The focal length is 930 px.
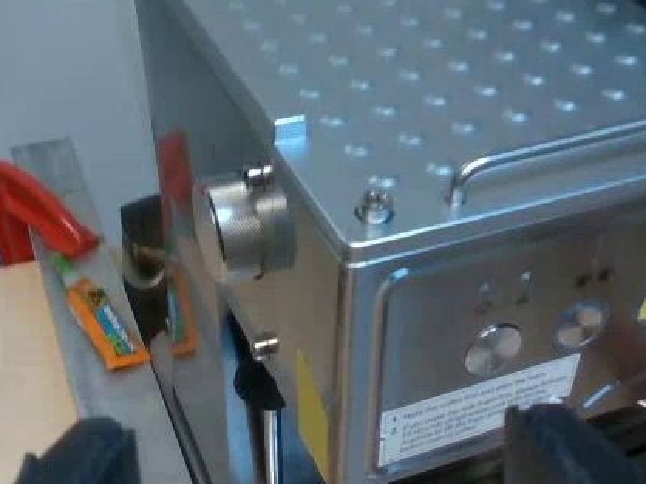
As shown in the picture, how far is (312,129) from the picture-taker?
278 mm

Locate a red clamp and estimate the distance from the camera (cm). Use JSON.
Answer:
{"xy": [27, 211], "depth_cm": 68.4}

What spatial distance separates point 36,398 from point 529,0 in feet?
1.395

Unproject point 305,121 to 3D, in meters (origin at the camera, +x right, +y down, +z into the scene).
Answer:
(-0.005, -0.035, 0.273)

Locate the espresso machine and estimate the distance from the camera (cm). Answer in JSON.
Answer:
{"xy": [475, 172], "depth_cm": 24.9}

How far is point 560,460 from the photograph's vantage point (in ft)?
0.328

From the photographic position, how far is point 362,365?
10.30 inches

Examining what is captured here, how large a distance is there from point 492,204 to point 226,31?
0.406ft

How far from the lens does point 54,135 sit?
4.109ft

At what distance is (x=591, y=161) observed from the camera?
266mm

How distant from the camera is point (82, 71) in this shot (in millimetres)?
1215

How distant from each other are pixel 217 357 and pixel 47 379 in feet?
0.845

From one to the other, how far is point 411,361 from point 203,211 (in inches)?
3.76

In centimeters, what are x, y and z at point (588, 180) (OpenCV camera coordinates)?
(7.2, -1.7, 25.9)

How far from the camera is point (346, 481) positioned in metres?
0.291

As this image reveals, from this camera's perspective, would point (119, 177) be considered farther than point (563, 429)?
Yes

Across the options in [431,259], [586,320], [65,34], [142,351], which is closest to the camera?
[431,259]

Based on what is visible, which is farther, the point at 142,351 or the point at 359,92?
the point at 142,351

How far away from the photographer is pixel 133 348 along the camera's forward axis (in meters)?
0.576

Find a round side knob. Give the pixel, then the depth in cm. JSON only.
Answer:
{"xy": [243, 226], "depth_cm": 30.6}

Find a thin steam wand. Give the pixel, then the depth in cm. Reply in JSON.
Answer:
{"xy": [271, 443], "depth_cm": 42.3}
